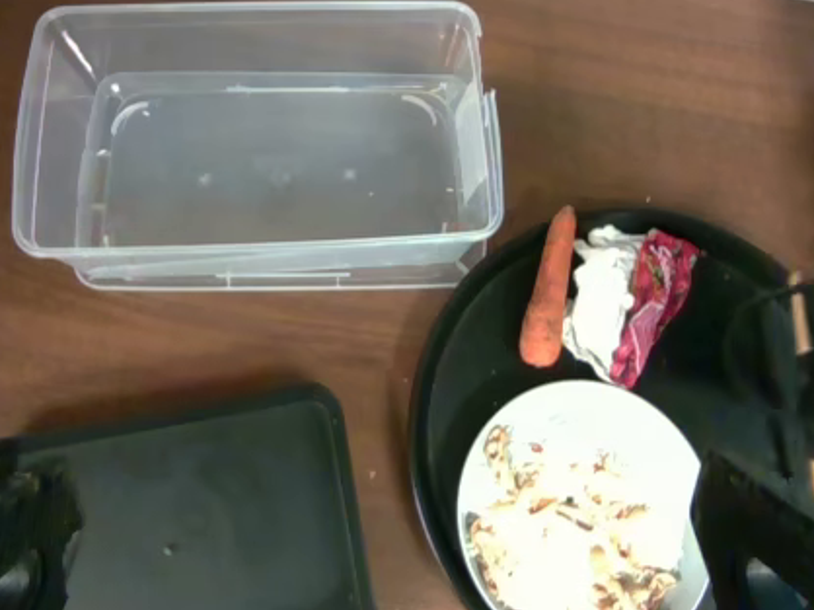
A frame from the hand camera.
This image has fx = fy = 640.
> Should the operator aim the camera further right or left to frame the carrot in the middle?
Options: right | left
right
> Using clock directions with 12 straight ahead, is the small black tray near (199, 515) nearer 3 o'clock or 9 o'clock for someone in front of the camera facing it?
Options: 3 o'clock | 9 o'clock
3 o'clock
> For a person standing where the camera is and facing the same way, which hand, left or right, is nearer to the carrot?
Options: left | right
right
